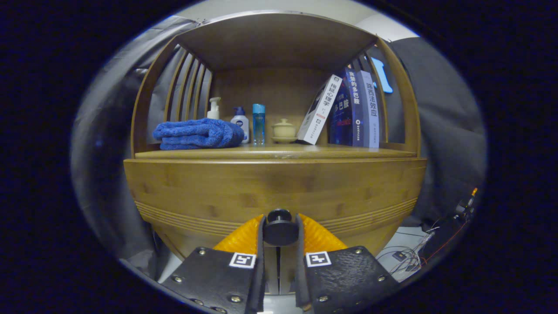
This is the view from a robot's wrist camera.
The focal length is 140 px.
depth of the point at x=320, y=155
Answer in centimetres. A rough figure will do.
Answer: approximately 16 cm
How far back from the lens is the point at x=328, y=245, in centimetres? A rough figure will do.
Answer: approximately 8 cm
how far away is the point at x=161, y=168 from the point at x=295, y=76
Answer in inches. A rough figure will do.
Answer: approximately 22 in
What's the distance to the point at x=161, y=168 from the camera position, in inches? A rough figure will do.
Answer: approximately 6 in
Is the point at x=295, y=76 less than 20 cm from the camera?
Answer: no
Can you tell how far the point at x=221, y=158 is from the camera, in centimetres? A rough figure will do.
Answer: approximately 16 cm
